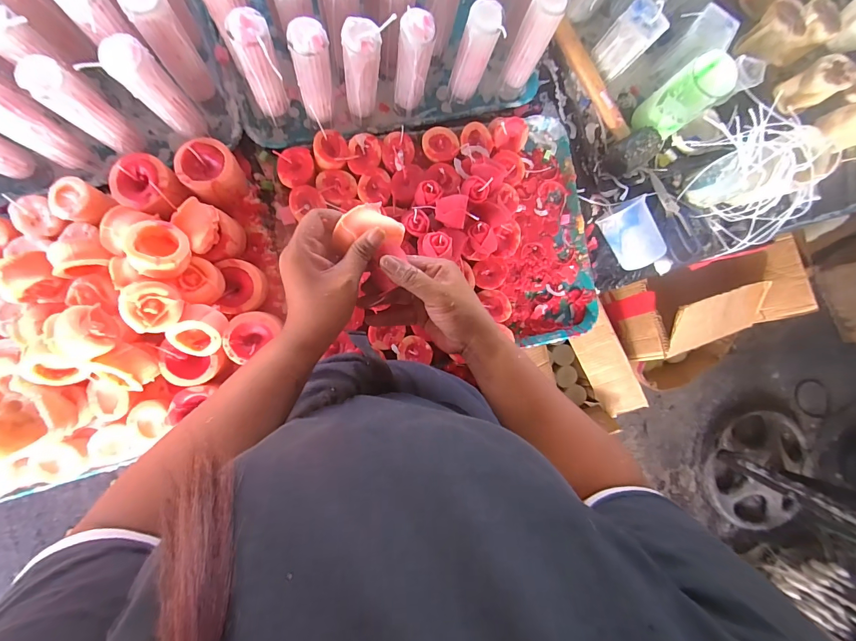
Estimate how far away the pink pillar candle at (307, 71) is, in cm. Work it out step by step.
Edge pixels: (300, 16), (328, 123)
Physical size ≈ 13.3 cm
Size in pixels = √((328 - 300)² + (123 - 16)²) = 111 px
Focal length ≈ 380 px
Distance from the camera = focal length × physical size / size in pixels = 380 × 13.3 / 111 = 45.5 cm
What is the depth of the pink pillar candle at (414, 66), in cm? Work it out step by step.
Edge pixels: (417, 7), (409, 112)
Physical size ≈ 13.7 cm
Size in pixels = √((417 - 409)² + (112 - 7)²) = 105 px
Distance from the camera = focal length × physical size / size in pixels = 380 × 13.7 / 105 = 49.6 cm
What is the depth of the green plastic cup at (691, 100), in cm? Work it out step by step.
Edge pixels: (633, 130), (733, 59)
Physical size ≈ 18.2 cm
Size in pixels = √((733 - 633)² + (130 - 59)²) = 123 px
Distance from the camera = focal length × physical size / size in pixels = 380 × 18.2 / 123 = 56.2 cm
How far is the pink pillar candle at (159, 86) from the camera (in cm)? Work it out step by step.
Edge pixels: (104, 38), (201, 135)
Physical size ≈ 15.6 cm
Size in pixels = √((201 - 104)² + (135 - 38)²) = 137 px
Distance from the camera = focal length × physical size / size in pixels = 380 × 15.6 / 137 = 43.3 cm
